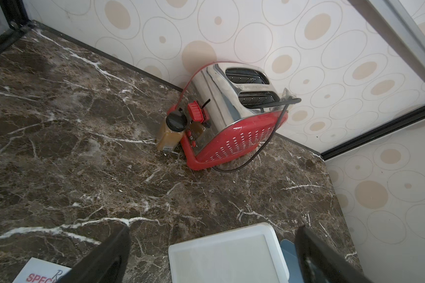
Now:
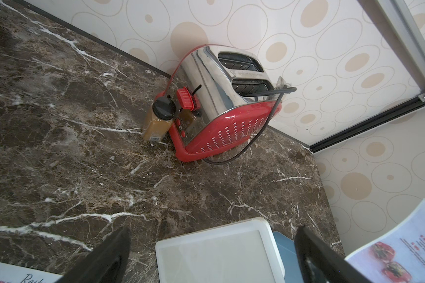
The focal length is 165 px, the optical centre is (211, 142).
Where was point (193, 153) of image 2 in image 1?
[203, 162]
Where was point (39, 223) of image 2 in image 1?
[68, 225]
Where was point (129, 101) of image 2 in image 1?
[145, 115]
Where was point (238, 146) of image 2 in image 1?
[247, 155]
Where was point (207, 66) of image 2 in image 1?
[215, 81]
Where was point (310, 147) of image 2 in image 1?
[321, 154]
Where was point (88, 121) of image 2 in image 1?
[109, 133]
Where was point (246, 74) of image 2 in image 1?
[252, 88]
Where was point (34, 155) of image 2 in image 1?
[64, 165]
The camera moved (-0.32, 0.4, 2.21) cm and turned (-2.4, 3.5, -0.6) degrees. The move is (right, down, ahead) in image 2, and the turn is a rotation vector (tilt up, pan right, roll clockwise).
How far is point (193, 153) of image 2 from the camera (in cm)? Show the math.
Match in image 1: (203, 162)
Lens distortion: small
Without the rotation = (203, 162) rotated by (2.4, -3.5, 0.6) degrees = (193, 155)
Parallax in y = 155 - 153 = 2 px, too small to triangulate
Depth ~ 37.9 cm
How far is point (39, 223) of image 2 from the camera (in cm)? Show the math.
Match in image 1: (68, 225)
Lens distortion: small, but non-square pixels can throw off triangulation
Depth ~ 23.7 cm
